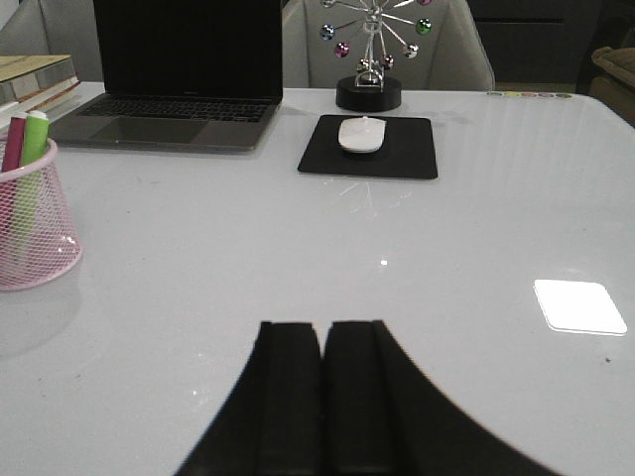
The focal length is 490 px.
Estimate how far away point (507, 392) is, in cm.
30.6
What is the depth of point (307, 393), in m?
0.090
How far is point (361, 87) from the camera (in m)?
0.768
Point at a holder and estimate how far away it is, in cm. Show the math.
Location: (35, 228)
Endpoints: (41, 159), (41, 284)
Size in the image = 284 - 159 = 125 px
Real size ~ 10.4 cm
Depth = focal length * real size / size in the image = 490 * 10.4 / 125 = 40.8 cm
